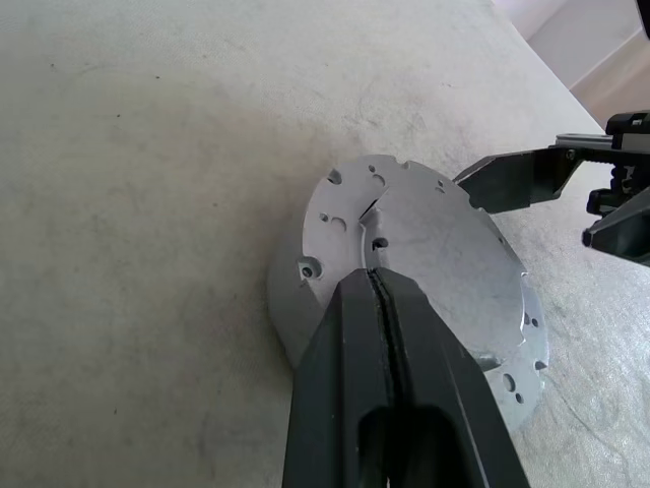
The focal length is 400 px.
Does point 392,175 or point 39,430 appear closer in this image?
point 39,430

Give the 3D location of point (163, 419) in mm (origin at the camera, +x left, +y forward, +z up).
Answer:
(38, 93, -41)

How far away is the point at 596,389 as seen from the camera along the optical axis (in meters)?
0.201

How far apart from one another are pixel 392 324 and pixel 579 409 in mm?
170

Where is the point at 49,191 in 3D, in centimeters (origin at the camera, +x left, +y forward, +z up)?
(7.6, 11.0, 1.5)

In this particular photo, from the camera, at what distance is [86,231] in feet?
0.356

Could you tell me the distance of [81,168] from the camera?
11.8cm

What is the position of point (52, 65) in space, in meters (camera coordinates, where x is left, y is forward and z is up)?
(0.090, 0.131, 0.060)

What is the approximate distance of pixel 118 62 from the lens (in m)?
0.144

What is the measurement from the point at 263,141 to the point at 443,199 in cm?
7.3

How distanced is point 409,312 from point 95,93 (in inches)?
5.03

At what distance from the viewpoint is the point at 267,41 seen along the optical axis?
0.197 m

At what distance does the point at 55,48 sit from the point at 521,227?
0.247 m

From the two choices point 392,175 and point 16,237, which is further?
point 392,175

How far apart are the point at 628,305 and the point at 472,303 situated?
0.718 feet

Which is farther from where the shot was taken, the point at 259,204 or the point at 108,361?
the point at 259,204

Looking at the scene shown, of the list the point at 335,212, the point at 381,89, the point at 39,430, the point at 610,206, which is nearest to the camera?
the point at 39,430

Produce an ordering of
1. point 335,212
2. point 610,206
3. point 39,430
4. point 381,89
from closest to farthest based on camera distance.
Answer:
point 39,430
point 335,212
point 610,206
point 381,89

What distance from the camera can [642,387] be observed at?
8.83 inches

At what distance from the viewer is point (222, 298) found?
0.378 feet

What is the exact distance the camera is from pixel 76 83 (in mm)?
132

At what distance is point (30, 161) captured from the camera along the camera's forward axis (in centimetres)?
11.2

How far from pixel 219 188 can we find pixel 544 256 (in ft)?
0.665
